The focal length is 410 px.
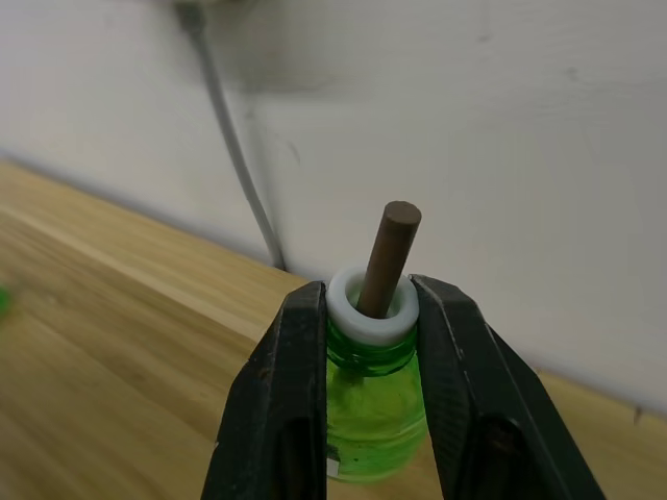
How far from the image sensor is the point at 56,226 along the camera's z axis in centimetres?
38.2

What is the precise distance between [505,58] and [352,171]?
0.373 feet

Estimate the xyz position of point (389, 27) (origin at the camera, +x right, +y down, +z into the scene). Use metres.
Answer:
(0.026, -0.106, 0.192)

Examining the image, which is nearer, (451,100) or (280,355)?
(280,355)

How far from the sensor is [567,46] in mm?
161

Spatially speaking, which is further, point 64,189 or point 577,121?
point 64,189

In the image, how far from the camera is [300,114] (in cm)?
25.3

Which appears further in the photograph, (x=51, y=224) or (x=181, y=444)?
(x=51, y=224)

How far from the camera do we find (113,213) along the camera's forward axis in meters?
0.384

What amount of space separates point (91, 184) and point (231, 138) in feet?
0.837

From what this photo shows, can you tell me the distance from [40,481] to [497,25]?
1.050 ft

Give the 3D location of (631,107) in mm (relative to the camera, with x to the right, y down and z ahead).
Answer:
(121, -58, 163)

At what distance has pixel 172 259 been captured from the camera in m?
0.327

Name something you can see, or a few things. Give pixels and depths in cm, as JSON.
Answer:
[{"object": "green liquid bottle", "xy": [371, 401], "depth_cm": 9.6}]

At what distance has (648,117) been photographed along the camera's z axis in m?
0.162

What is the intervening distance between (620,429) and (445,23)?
21.7cm

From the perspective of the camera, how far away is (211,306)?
0.287 metres

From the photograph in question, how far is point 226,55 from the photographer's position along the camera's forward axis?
0.247 m
